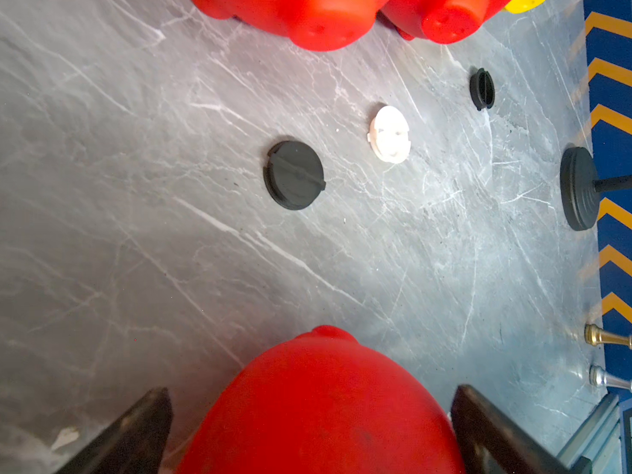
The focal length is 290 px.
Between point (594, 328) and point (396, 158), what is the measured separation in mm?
472

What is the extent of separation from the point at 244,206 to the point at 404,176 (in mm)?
128

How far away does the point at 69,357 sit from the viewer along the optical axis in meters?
0.103

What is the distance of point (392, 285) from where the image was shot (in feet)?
0.664

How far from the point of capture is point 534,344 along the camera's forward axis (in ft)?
1.100

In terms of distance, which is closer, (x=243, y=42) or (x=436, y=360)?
(x=243, y=42)

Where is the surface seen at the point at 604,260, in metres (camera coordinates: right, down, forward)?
(0.549, 0.042, 0.551)

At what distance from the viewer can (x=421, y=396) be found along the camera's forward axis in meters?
0.093

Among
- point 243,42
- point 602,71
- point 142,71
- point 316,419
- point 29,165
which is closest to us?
point 316,419

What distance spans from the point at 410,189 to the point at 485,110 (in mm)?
150

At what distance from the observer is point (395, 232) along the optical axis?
206 mm

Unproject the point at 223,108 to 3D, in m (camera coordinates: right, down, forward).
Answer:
(-0.045, -0.058, 0.139)

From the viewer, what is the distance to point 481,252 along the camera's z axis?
275mm

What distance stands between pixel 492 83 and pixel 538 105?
0.145 metres

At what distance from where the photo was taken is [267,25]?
120 mm

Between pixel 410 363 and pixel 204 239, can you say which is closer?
pixel 204 239

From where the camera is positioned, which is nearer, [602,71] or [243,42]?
[243,42]

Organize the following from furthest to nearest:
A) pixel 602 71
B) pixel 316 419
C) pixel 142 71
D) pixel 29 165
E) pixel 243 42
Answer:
pixel 602 71 → pixel 243 42 → pixel 142 71 → pixel 29 165 → pixel 316 419

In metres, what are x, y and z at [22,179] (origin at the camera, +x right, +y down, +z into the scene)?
(-0.101, -0.019, 0.098)

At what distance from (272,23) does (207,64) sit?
0.130ft

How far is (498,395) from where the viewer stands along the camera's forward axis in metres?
0.283

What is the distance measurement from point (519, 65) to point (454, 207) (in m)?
0.225

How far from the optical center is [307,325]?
161mm
